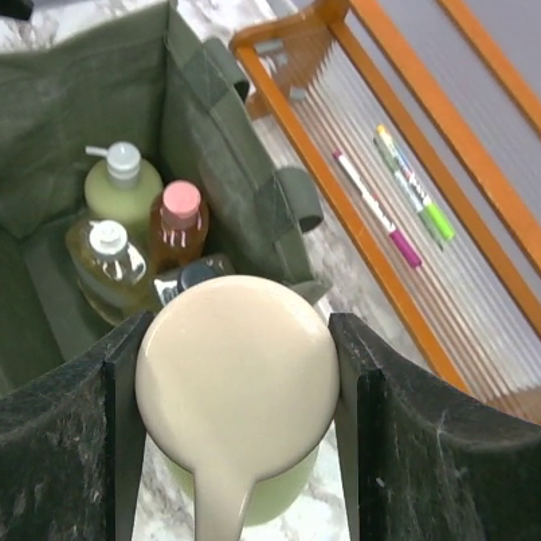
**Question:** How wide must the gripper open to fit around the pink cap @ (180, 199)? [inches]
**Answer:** 1.2 in

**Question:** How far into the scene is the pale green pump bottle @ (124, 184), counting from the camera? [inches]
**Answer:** 19.5 in

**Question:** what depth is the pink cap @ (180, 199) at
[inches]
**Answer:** 17.1 in

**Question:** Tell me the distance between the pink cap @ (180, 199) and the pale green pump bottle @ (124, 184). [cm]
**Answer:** 8.9 cm

